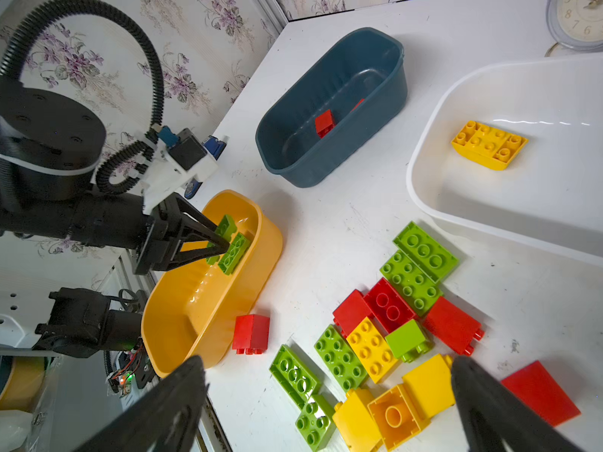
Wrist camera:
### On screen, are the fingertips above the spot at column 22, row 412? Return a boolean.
True

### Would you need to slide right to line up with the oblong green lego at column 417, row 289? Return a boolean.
True

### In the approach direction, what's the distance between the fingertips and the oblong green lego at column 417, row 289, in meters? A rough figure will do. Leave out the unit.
0.14

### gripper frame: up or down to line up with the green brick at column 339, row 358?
down

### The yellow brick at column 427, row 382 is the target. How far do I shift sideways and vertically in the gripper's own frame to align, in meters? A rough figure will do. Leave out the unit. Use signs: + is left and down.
[-0.08, 0.11]

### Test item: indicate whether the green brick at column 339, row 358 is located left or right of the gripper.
right

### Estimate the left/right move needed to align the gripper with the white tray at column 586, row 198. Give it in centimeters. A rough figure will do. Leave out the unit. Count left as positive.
-23

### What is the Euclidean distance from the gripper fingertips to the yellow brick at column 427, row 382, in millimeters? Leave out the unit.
155

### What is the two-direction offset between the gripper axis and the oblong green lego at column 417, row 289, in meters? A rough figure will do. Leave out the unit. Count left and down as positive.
[-0.10, 0.08]

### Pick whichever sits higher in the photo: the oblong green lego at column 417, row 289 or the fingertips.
The oblong green lego at column 417, row 289

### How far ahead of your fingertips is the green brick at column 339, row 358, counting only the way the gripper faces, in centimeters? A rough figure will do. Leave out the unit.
12

